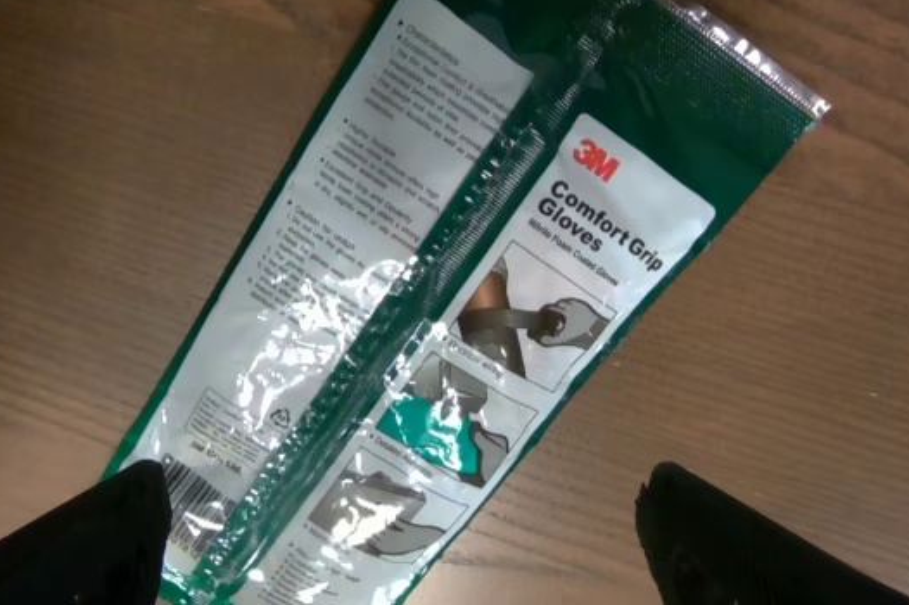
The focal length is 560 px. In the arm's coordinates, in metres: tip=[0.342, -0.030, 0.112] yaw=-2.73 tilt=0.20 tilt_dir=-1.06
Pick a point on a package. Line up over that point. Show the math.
Package: at (555, 123)
Going straight down, the gripper lands at: (403, 316)
Gap right in the picture ≈ 0.047 m
Gap up in the picture ≈ 0.066 m
Picture right, in the arm's axes = (cos(yaw), sin(yaw)) = (cos(-2.73), sin(-2.73)) = (-0.916, -0.400)
Picture up, in the arm's axes = (-sin(yaw), cos(yaw)) = (0.400, -0.916)
Move = gap right * picture right + gap up * picture up = 0.047 * (-0.916, -0.400) + 0.066 * (0.400, -0.916) = (-0.017, -0.079) m
Goal = tip + move = (0.342, -0.030) + (-0.017, -0.079) = (0.325, -0.109) m
Distance to move = sqrt((-0.017)^2 + (-0.079)^2) = 0.081 m
Already lined up (within 0.02 m)? 0.081 >= 0.02, so no
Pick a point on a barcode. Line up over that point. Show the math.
Barcode: at (201, 507)
Going straight down, the gripper lands at: (403, 316)
Gap right in the picture ≈ -0.080 m
Gap up in the picture ≈ -0.083 m
Picture right, in the arm's axes = (cos(yaw), sin(yaw)) = (cos(-2.73), sin(-2.73)) = (-0.916, -0.400)
Picture up, in the arm's axes = (-sin(yaw), cos(yaw)) = (0.400, -0.916)
Move = gap right * picture right + gap up * picture up = -0.080 * (-0.916, -0.400) + (-0.083) * (0.400, -0.916) = (0.040, 0.108) m
Goal = tip + move = (0.342, -0.030) + (0.040, 0.108) = (0.382, 0.078) m
Distance to move = sqrt(0.040^2 + 0.108^2) = 0.115 m
Already lined up (within 0.02 m)? 0.115 >= 0.02, so no
